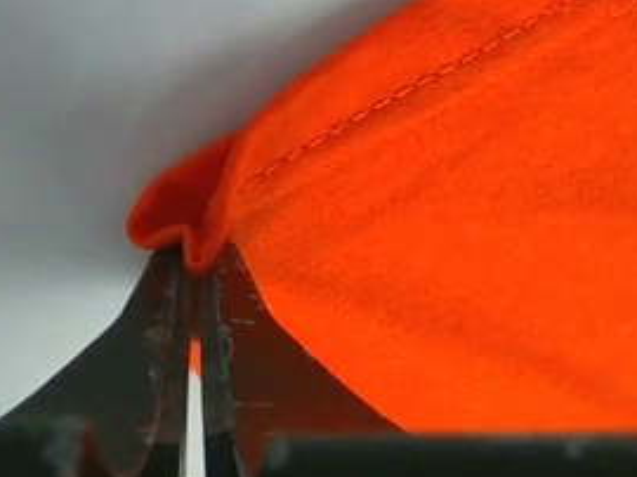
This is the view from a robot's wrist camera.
[request] How far would I have to move to get from the point at (465, 183) to the point at (463, 60) in a straight line? [centimetres] Leave out the unit.
[reply] 2.2
[request] For the point at (12, 218) and the point at (628, 95), which is farther from the camera?
[reply] point at (628, 95)
[request] From this vantage point, how far off is the point at (314, 50)? [centimetres] Leave out the unit.
[reply] 13.9
[request] what is distance of the point at (465, 183) to the camera
[centimetres] Leave out the unit.
[reply] 15.8
[request] Distance between the point at (628, 95) and the point at (362, 282) please
[centimetres] Leave out the unit.
[reply] 5.4
[request] Tell me the distance from the viewpoint to the point at (463, 60). [centimetres] Leave out the unit.
[reply] 14.6
[request] Give me the depth of the point at (362, 282). [centimetres] Leave out the unit.
[reply] 16.0
[request] How far away does the point at (515, 178) sit from the point where this was shot? [centimetres] Leave out the unit.
[reply] 16.0
